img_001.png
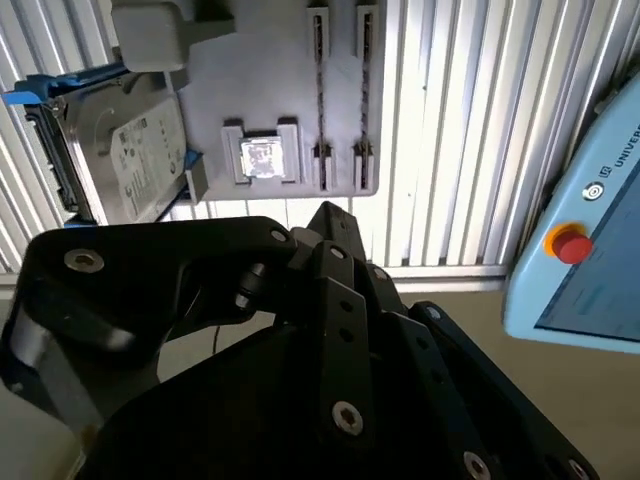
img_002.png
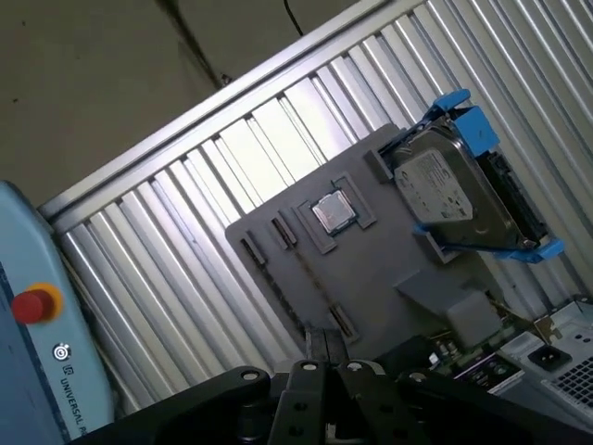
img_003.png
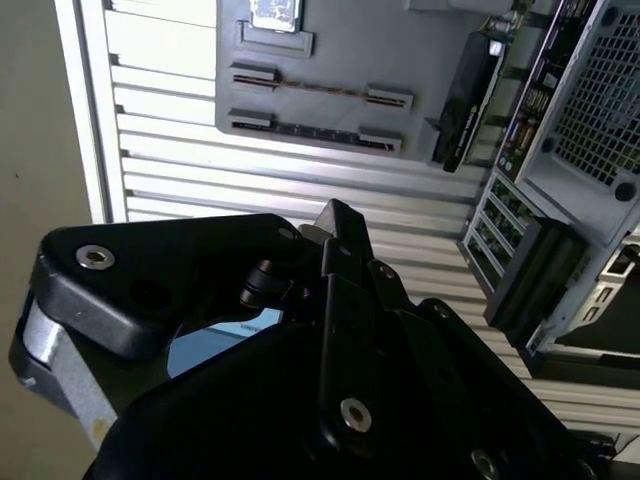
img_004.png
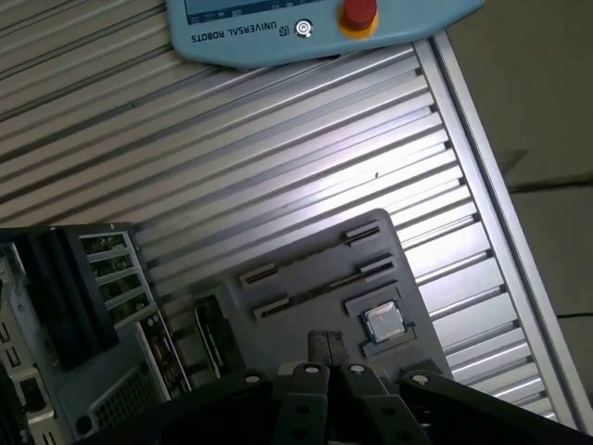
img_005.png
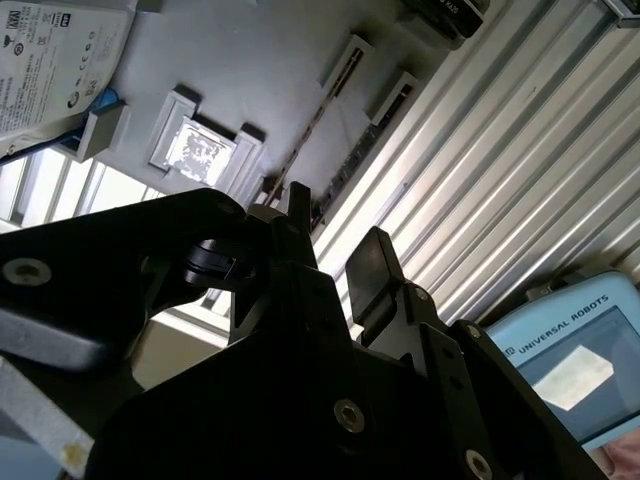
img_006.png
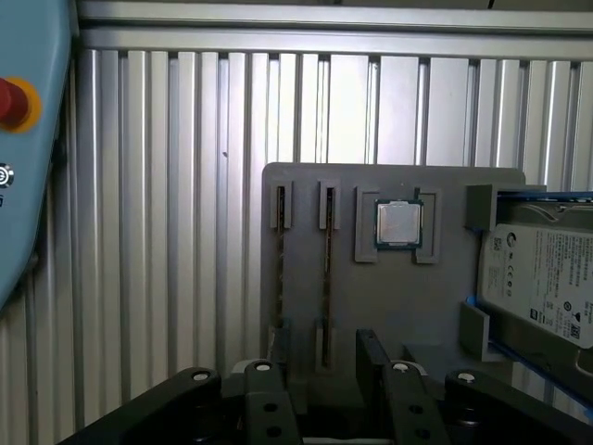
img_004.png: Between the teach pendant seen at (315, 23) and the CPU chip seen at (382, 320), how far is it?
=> 28cm.
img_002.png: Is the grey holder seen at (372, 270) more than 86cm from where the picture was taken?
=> No.
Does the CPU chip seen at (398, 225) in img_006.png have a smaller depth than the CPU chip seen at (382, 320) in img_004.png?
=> Yes.
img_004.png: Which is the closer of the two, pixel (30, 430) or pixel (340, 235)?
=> Pixel (30, 430).
